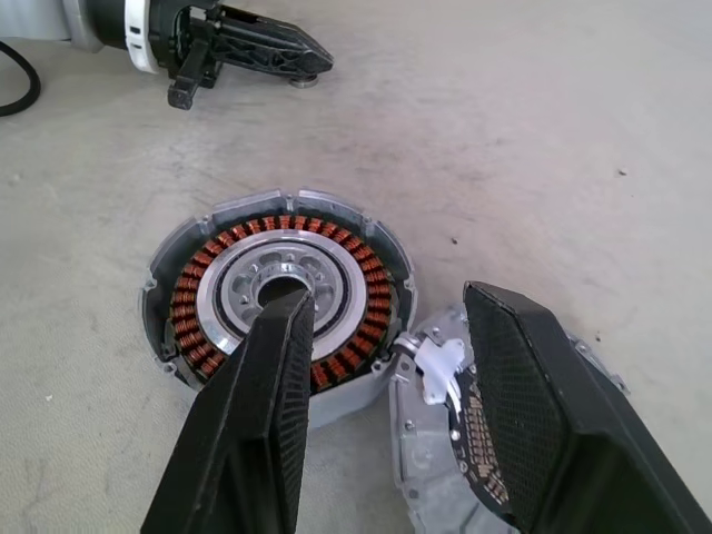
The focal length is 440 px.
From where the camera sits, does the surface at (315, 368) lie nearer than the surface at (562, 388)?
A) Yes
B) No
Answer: B
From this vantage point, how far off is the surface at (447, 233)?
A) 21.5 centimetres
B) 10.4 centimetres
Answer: A
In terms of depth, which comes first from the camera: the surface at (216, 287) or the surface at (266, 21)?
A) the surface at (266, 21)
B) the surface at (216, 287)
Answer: B
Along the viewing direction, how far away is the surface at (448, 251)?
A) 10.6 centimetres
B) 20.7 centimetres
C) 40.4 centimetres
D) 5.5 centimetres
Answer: B
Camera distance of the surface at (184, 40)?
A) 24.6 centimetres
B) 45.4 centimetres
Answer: A
